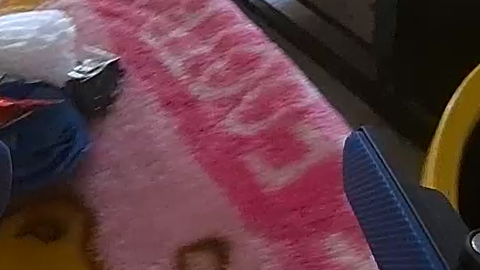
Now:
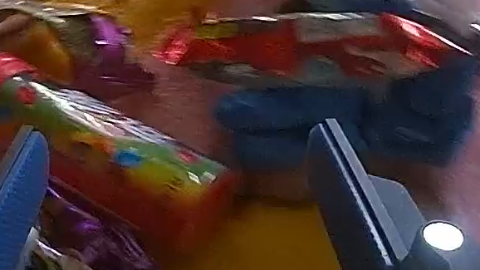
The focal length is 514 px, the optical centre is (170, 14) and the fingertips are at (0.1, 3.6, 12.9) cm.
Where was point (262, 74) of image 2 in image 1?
out of view
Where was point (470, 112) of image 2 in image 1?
[78, 137]
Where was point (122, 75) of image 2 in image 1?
out of view
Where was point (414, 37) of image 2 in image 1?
out of view
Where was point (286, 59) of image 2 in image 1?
out of view
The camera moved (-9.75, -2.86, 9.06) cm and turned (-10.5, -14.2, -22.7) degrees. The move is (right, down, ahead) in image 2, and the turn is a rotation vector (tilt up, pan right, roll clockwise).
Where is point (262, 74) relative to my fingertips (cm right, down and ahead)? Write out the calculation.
In image 1: out of view, so can't triangulate
Estimated depth ≈ 16.6 cm
Right of the camera = (x - centre x) · depth / focal length = (262 - 170) · 16.6 / 514 = 3.0 cm
Down from the camera = (y - centre y) · depth / focal length = (74 - 14) · 16.6 / 514 = 1.9 cm
Offset = (right, down, depth) - fingertips = (3.0, 1.9, 16.6) - (0.1, 3.6, 12.9) = (2.9, -1.7, 3.7) cm
Would closing now pinch that exact spot? no
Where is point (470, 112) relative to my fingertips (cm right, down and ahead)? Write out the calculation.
In image 1: (78, 137)
Lens distortion: too large to triangulate
Estimated depth ≈ 14.6 cm
Right of the camera ≈ 9.9 cm
Down from the camera ≈ 3.2 cm
Offset = (right, down, depth) - fingertips = (9.9, 3.2, 14.6) - (0.1, 3.6, 12.9) = (9.8, -0.4, 1.7) cm
Would closing now pinch that exact spot? no
